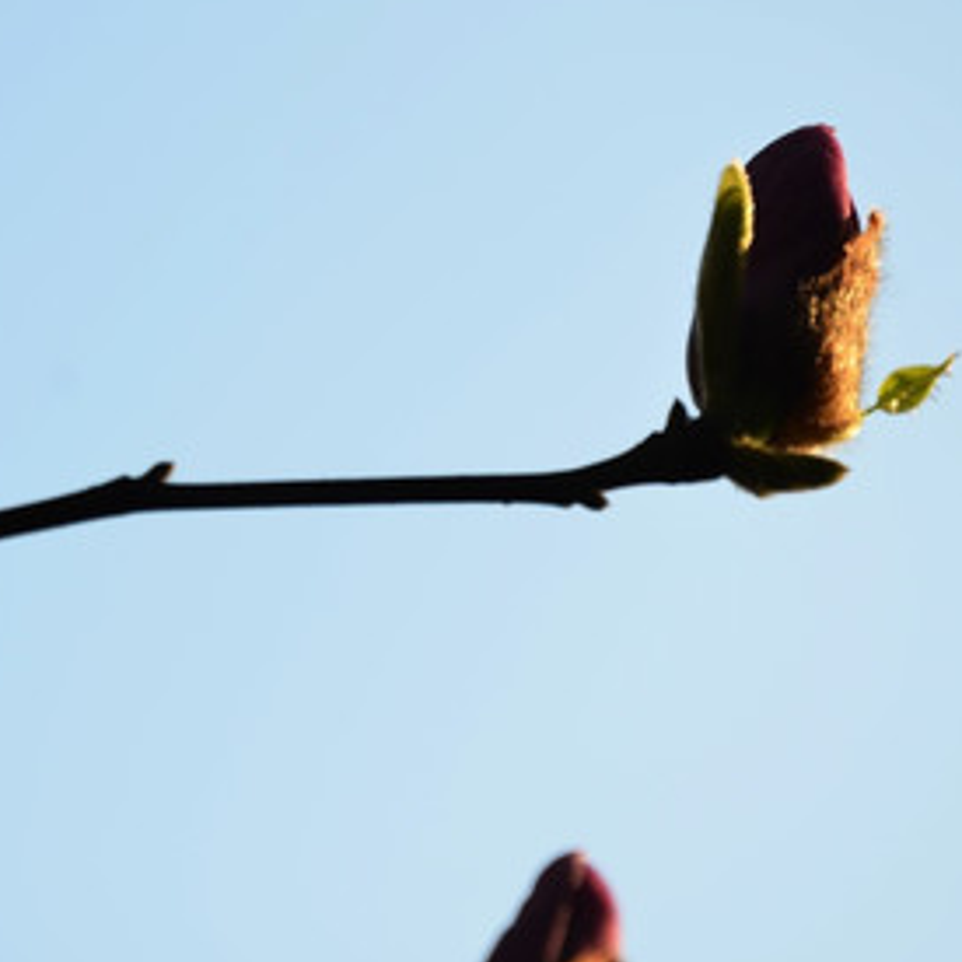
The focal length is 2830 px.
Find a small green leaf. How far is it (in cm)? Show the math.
Position in the image: (722, 288)
Endpoints: (708, 411), (736, 166)
Size in the image = sqrt((736 - 708)^2 + (411 - 166)^2) = 247 px
Actual size ≈ 3.0 cm
Depth = focal length * actual size / size in the image = 2830 * 3.0 / 247 = 34.4 cm
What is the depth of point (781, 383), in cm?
35.3
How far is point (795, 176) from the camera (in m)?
0.367
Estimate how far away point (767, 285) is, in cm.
35.6
